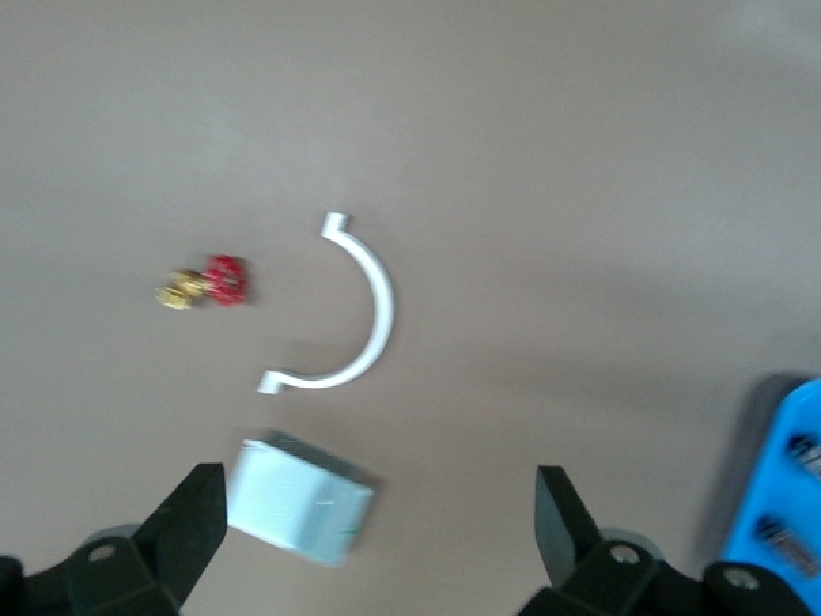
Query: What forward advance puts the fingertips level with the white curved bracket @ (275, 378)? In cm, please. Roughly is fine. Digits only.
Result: 36
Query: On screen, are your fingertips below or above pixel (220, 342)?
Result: below
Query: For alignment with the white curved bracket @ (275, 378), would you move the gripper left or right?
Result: left
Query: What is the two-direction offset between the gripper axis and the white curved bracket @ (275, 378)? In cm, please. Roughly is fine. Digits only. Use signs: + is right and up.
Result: [-13, -5]
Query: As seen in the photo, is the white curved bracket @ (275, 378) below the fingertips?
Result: no
